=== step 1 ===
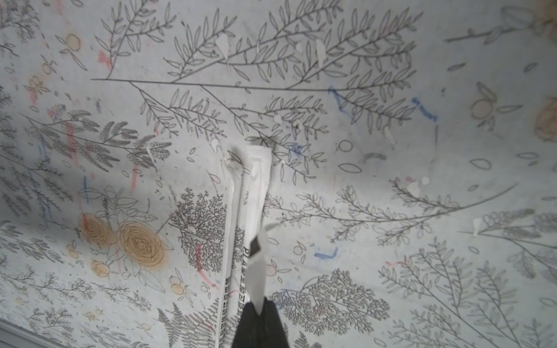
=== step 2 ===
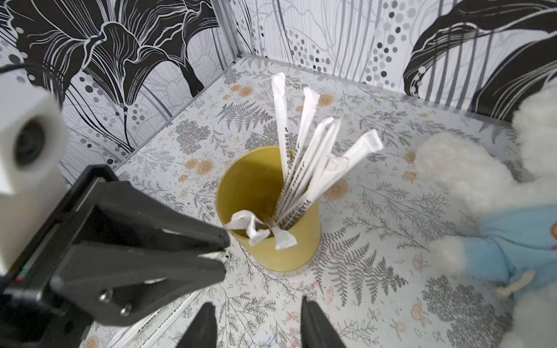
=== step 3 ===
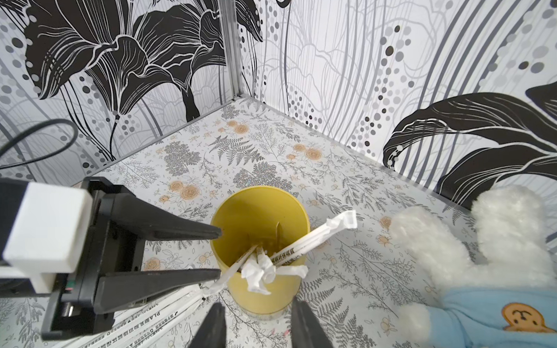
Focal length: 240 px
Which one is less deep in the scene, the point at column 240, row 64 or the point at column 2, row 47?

the point at column 2, row 47

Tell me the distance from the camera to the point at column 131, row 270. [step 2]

~11.6 cm

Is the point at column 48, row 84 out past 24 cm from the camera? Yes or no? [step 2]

yes

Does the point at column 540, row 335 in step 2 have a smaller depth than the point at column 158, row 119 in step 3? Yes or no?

yes

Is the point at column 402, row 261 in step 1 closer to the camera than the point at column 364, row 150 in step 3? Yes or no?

yes

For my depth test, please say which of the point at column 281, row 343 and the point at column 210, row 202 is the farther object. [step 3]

the point at column 210, row 202

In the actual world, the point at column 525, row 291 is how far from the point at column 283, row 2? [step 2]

~63.1 cm

